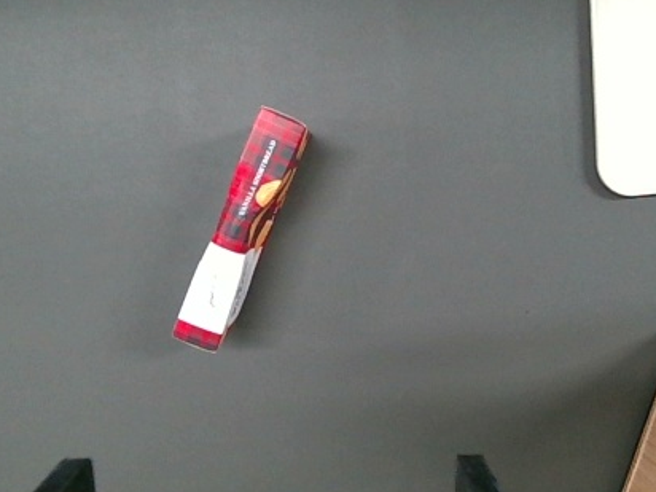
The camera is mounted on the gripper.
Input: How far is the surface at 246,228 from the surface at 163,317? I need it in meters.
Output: around 0.175 m
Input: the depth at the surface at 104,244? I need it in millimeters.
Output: around 618 mm
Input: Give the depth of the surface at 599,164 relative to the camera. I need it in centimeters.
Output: around 62.1 cm
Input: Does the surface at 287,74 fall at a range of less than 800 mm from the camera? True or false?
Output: true
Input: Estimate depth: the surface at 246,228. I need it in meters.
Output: around 0.513 m
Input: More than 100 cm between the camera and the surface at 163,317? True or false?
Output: false
